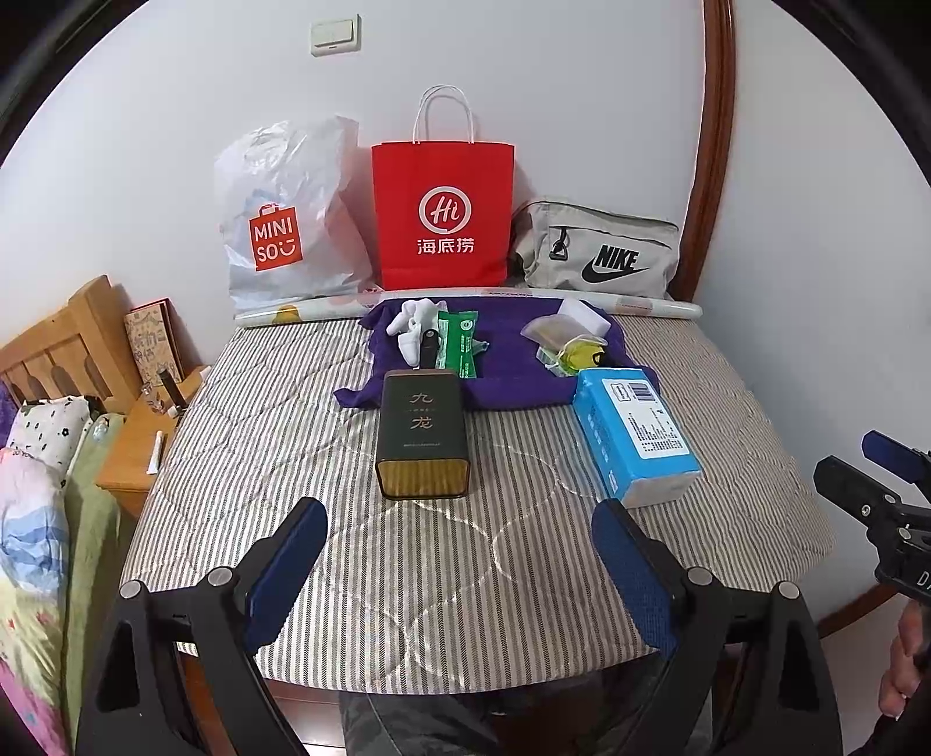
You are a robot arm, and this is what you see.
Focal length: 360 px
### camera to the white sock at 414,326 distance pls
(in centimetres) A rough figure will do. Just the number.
46

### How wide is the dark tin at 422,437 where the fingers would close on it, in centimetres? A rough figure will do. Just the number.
8

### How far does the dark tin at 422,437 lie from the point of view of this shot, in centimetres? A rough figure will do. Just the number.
31

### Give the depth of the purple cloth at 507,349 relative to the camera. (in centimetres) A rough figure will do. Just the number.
50

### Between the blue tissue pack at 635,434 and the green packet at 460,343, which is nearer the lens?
blue tissue pack

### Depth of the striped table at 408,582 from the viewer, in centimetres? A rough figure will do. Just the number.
27

